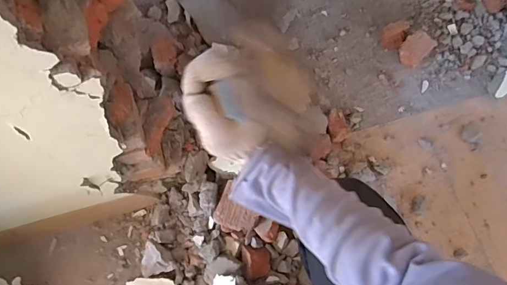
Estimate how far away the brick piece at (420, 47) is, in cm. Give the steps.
Edges: (428, 34), (402, 64)
Physical size ≈ 9.2 cm
Apparent size = √((428 − 402)² + (64 − 34)²) = 40 px
Focal length ≈ 390 px
Distance from the camera = focal length × physical size / apparent size = 390 × 9.2 / 40 = 89.7 cm
